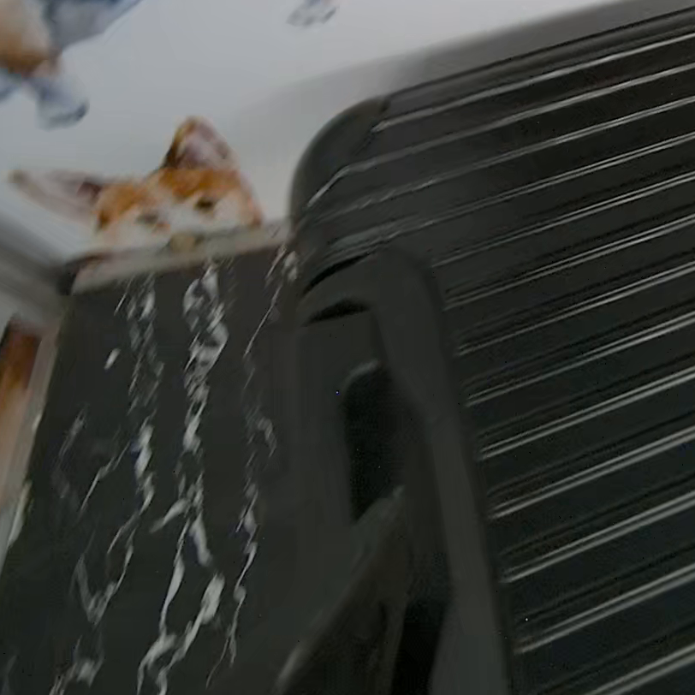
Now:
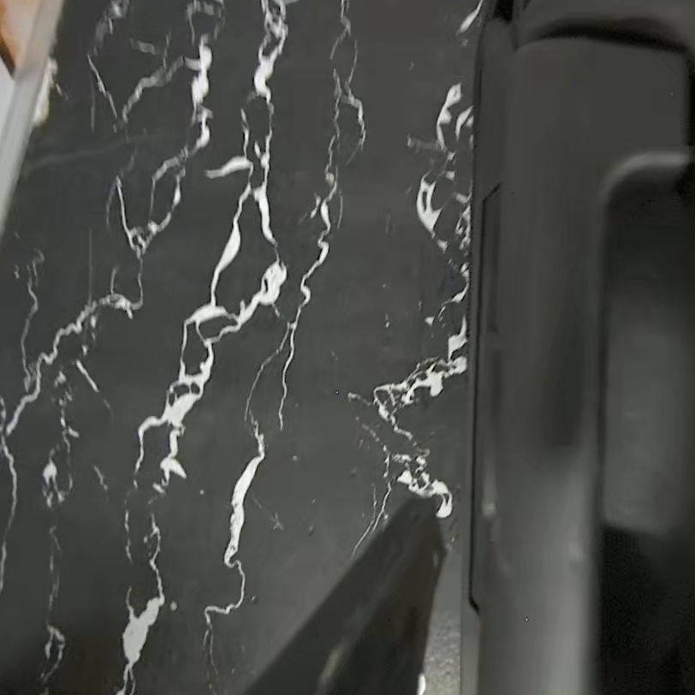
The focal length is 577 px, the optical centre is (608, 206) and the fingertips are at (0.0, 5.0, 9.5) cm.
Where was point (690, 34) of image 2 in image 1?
[367, 300]
